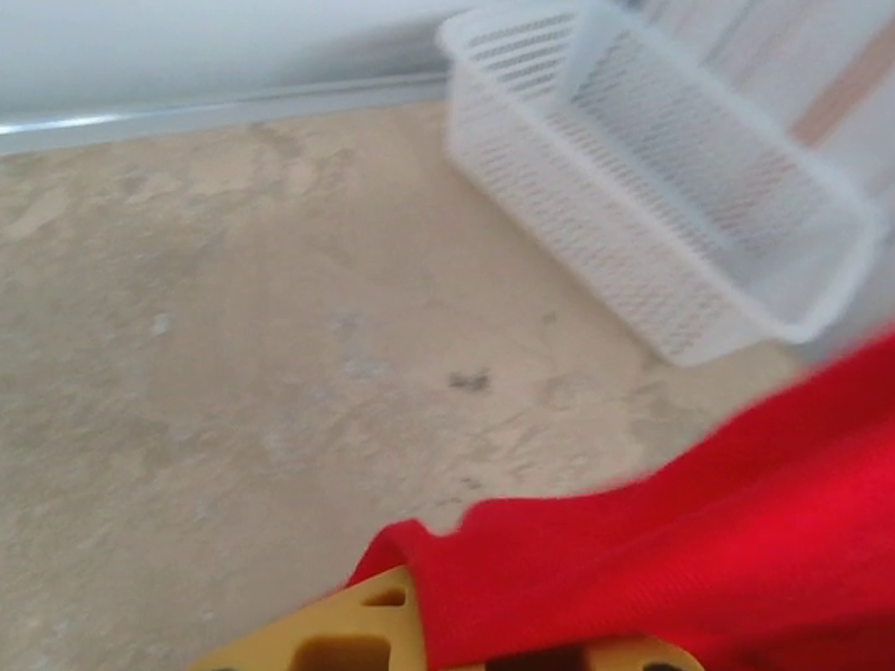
narrower than 20 cm, the basket?

No.

Is the red cloth at (798, 552) farther from the camera than the basket, or is it the other way around? Answer in a sentence.

Of the red cloth at (798, 552) and the basket, the more distant from the viewpoint is the basket.

